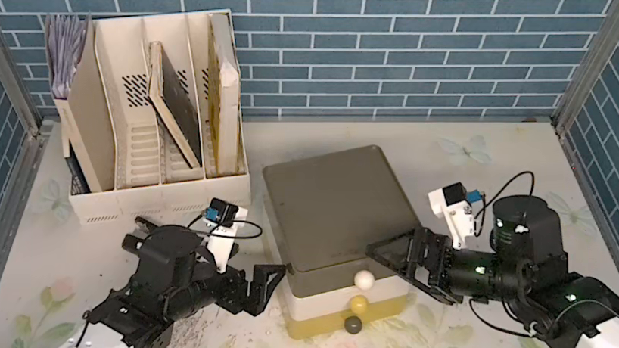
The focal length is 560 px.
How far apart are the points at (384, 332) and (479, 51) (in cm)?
59.9
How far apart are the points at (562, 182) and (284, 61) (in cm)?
62.3
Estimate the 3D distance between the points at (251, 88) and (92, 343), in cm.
73.5
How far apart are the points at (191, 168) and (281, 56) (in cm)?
29.5
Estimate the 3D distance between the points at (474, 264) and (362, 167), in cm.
27.0
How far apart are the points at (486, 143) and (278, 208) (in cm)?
59.6
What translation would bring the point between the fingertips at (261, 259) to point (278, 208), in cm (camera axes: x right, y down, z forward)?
2.5, -7.7, -0.3
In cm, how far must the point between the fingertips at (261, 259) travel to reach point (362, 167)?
21.6
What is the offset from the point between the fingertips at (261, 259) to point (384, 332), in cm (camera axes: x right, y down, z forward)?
20.1, 13.5, 9.1
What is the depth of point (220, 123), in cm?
100.2
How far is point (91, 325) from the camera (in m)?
0.599
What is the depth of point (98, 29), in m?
1.015
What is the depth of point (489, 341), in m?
0.920
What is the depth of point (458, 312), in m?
0.954
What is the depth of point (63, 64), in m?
0.887
